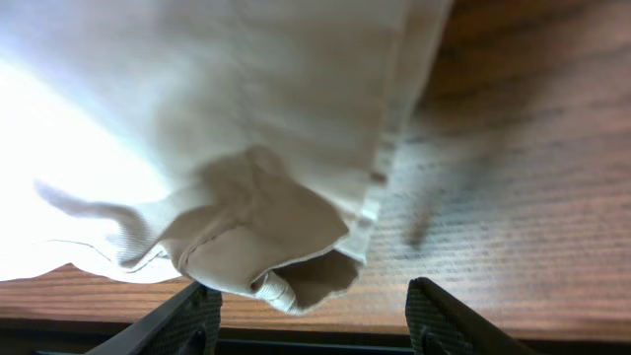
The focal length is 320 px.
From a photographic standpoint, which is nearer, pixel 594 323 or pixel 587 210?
pixel 587 210

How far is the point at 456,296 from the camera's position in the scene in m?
0.114

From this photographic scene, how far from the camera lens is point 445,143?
0.070 meters

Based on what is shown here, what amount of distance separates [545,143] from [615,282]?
6.4 cm

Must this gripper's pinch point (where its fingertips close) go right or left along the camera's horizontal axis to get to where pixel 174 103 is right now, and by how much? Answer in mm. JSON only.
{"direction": "left", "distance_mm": 32}

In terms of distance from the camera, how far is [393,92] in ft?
0.210

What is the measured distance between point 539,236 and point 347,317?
0.086m

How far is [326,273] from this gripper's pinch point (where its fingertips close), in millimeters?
16

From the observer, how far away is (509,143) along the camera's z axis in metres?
0.067

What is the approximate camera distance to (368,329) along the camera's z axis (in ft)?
0.484

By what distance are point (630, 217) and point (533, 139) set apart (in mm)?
37

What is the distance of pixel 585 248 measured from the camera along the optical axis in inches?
3.40

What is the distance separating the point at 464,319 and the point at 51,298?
0.228 metres

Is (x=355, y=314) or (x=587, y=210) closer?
(x=587, y=210)

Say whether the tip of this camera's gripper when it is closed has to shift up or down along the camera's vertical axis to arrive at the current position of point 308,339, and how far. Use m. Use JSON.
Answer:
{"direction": "down", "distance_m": 0.047}

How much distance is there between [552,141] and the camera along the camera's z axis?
0.065 meters

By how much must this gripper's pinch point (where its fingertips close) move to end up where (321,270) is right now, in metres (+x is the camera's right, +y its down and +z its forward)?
(0.003, -0.003, 0.014)

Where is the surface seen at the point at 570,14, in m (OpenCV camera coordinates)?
(0.040, -0.025, 0.049)

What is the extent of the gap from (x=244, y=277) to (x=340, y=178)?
3.8 centimetres

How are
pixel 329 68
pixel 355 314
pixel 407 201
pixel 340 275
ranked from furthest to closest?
pixel 355 314 > pixel 340 275 > pixel 407 201 > pixel 329 68

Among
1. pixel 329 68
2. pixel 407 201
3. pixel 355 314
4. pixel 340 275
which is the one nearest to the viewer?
pixel 329 68

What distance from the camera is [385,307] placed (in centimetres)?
12.8

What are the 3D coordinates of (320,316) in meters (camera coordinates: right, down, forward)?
(0.004, 0.063, 0.145)

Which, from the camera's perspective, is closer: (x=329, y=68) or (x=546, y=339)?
(x=329, y=68)

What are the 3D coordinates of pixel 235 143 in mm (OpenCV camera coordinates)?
(-19, -8, 80)

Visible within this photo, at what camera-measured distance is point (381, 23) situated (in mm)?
55

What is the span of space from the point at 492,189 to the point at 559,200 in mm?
16
